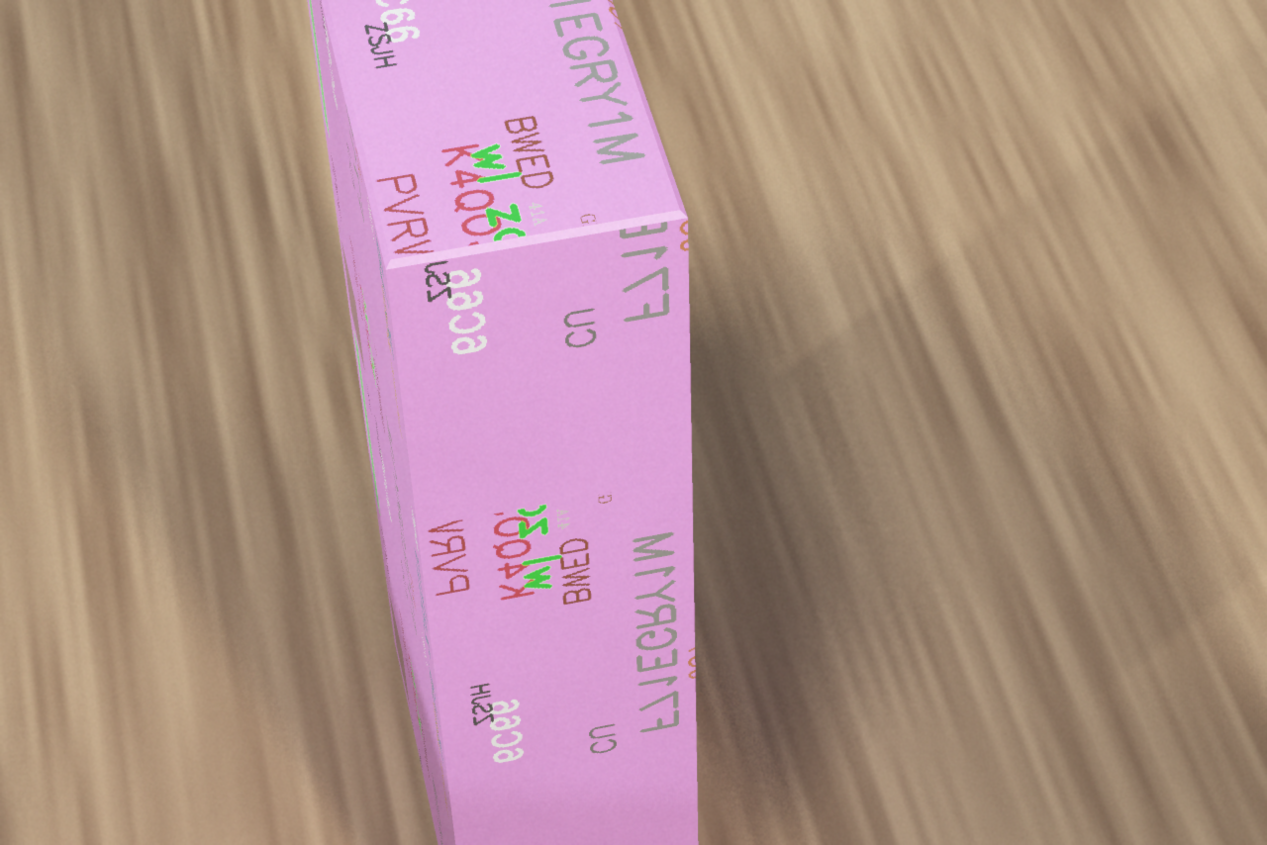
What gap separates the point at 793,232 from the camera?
624mm

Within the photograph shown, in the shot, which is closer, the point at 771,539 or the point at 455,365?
the point at 455,365

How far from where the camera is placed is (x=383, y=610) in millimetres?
556

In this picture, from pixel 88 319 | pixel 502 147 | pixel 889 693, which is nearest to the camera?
pixel 502 147

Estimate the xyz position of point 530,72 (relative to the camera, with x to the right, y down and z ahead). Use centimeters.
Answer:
(-1.4, -4.6, 38.5)

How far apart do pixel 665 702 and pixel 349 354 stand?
0.18 meters

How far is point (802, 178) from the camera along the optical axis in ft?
2.08

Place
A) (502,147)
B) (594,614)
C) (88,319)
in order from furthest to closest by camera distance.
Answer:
1. (88,319)
2. (594,614)
3. (502,147)

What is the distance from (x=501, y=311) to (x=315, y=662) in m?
0.19

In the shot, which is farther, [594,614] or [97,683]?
[97,683]

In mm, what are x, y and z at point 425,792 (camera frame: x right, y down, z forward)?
(-38, 67, 526)

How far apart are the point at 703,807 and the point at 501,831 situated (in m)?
0.08

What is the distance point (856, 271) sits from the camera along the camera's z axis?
0.61 m

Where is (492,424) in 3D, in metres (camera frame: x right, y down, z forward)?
(-0.019, 0.000, 0.386)

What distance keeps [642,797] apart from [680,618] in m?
0.04

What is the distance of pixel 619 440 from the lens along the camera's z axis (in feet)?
1.29

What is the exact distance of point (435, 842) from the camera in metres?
0.52

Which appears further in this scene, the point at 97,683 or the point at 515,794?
the point at 97,683

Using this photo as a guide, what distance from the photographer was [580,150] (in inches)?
14.75

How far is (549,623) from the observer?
1.372 feet

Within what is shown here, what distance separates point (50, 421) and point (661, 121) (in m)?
0.15

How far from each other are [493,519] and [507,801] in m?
0.07

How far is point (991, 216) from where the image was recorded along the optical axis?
2.053 feet
